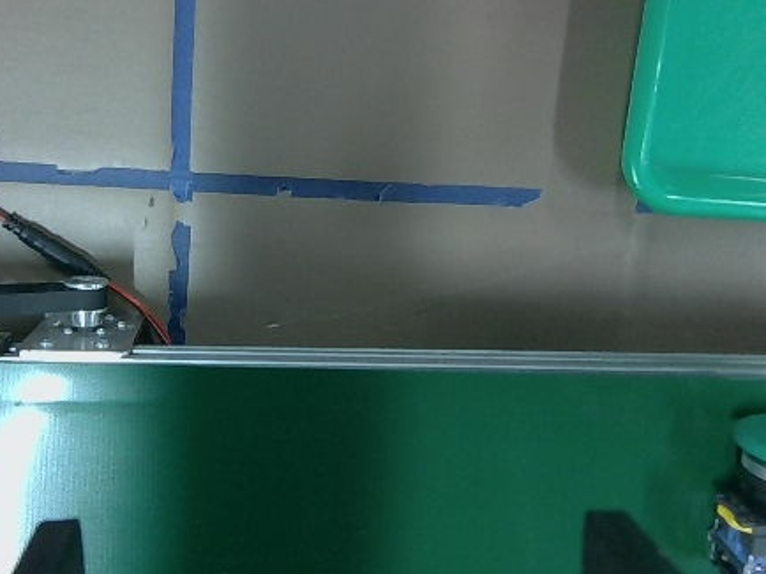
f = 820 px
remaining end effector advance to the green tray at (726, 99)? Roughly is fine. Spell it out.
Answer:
twenty-seven centimetres
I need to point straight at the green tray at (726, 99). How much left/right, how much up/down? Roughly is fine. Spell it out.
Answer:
twenty-two centimetres to the right, then ten centimetres up
